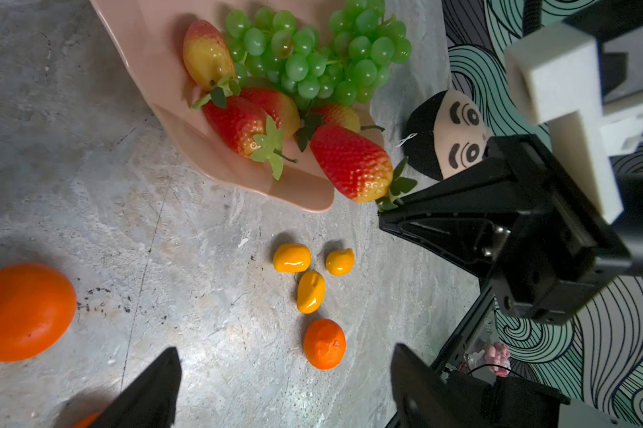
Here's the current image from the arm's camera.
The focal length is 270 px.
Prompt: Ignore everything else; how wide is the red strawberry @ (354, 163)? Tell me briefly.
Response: The red strawberry @ (354, 163) is roughly 3.7 cm across.

